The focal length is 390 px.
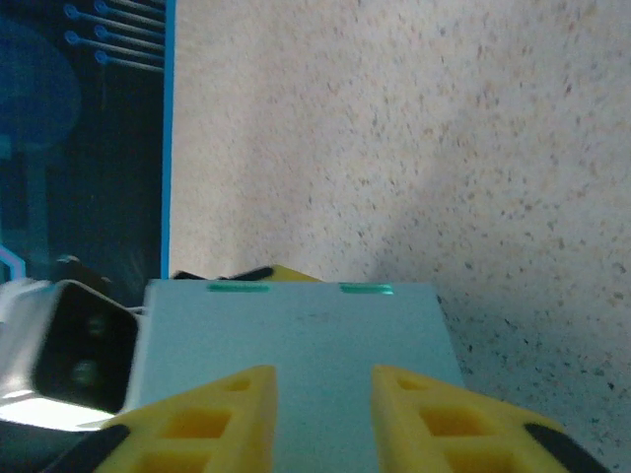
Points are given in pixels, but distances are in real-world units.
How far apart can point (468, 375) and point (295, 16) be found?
11.75 inches

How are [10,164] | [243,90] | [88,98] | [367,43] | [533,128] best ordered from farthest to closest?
[88,98] > [10,164] > [243,90] > [367,43] > [533,128]

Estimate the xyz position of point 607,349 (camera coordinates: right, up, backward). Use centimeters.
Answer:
(11.3, -4.2, -14.8)

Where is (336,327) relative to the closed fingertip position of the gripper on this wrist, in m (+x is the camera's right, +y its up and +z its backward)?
(0.005, 0.006, -0.034)

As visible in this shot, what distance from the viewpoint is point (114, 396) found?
145mm

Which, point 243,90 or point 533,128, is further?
point 243,90

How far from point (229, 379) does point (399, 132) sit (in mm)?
189

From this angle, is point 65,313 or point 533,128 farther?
point 533,128

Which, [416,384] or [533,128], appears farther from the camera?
[533,128]

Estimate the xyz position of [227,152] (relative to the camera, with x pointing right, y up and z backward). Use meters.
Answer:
(-0.102, 0.100, -0.437)

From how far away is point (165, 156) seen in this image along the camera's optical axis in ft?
2.266

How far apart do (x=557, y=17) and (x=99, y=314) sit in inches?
8.76

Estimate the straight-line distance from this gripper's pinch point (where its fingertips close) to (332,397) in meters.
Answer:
0.023

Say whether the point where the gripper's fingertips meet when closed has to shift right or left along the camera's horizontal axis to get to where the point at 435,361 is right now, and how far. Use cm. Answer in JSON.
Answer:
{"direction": "right", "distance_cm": 3.8}

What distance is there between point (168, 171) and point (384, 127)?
546 millimetres

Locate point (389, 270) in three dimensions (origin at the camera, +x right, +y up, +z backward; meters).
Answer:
(0.045, -0.019, -0.240)

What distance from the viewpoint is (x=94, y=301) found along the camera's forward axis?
0.150 m

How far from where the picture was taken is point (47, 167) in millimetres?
598

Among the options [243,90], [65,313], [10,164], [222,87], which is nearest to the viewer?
[65,313]

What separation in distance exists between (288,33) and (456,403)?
0.333 meters

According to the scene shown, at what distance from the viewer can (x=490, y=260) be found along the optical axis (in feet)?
0.611

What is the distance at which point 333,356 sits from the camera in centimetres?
12.1

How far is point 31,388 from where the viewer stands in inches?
4.67

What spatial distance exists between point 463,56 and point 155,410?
0.205m

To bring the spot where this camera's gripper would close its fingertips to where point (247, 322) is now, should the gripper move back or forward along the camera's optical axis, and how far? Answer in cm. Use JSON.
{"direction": "forward", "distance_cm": 2.9}

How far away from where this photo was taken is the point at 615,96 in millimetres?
144

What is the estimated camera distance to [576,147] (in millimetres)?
155
